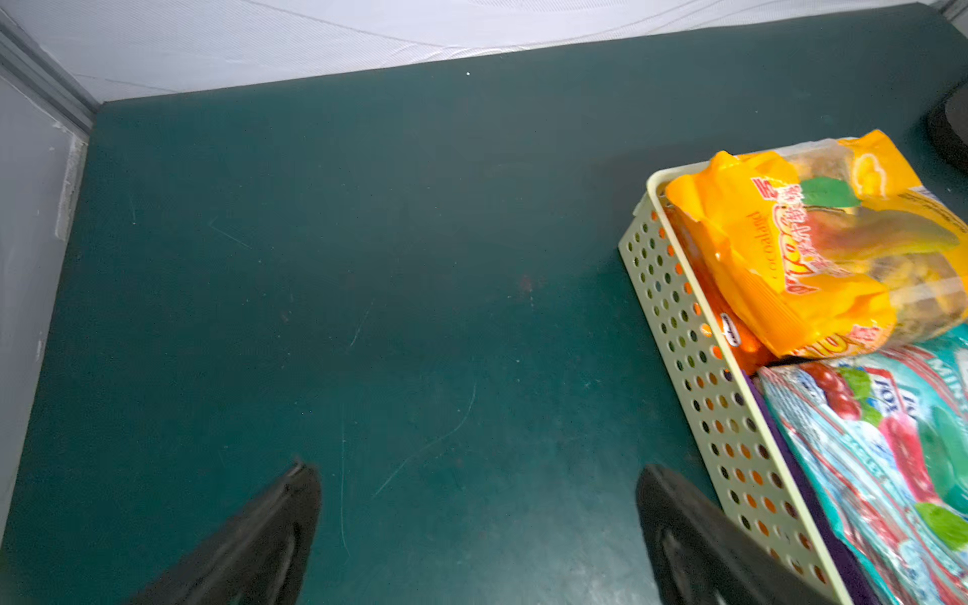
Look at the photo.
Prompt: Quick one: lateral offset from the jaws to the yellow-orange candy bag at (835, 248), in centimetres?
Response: Right 21.7cm

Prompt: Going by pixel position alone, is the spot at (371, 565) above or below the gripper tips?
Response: Below

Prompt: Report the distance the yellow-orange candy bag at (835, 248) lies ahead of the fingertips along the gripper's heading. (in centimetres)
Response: 13.2cm

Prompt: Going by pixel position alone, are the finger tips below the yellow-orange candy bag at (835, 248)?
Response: Yes

